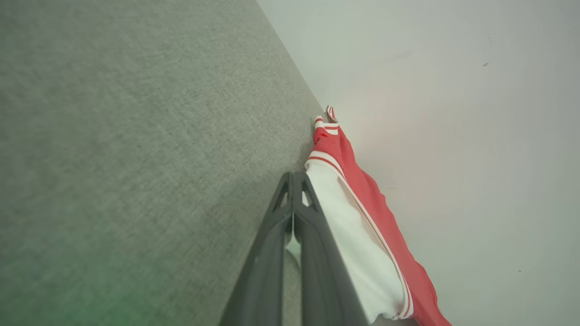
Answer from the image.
**Question:** does the spot at pixel (196, 280) exceed 150 millimeters in distance from the camera
(yes/no)
**Answer:** No

**Question:** Between the spot at pixel (154, 115) and the pale wall seen at (453, 113), which is further from where the shot was taken?
**Answer:** The pale wall seen at (453, 113)

**Question:** Distance from camera: which is greater, the white cloth seen at (354, 235) or the spot at pixel (70, 293)?
**Answer:** The white cloth seen at (354, 235)

**Question:** Give me the range from the camera to the spot at pixel (147, 49). In mm, please.
**Answer:** 113 millimeters

**Question:** Does the spot at pixel (292, 154) lie beyond 100 millimeters of the camera? (yes/no)
**Answer:** Yes

**Question:** distance camera the spot at pixel (166, 72)
In mm, please.
**Answer:** 118 millimeters

**Question:** Along the viewing direction, how far away is the spot at pixel (524, 243) (mm)?
**Answer:** 495 millimeters

**Question:** How far do you reckon the white cloth seen at (354, 235) is from the pale wall seen at (453, 113) (mm)?
**Answer:** 403 millimeters

